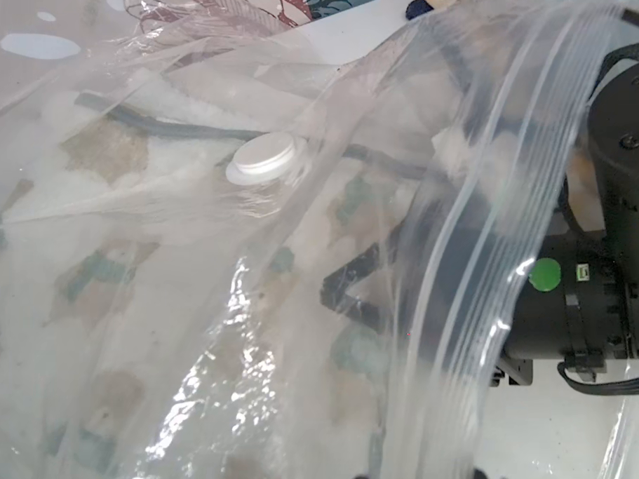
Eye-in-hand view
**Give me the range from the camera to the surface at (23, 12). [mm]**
Roughly 532mm from the viewpoint.

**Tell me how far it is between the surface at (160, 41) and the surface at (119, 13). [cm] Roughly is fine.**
They're about 5cm apart.

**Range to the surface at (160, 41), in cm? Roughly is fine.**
56cm, roughly.

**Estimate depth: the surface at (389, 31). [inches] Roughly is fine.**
It's about 20in away.

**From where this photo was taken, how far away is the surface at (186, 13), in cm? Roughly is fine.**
The camera is 56cm from the surface at (186, 13).

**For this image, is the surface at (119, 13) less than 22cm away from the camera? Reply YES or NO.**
NO

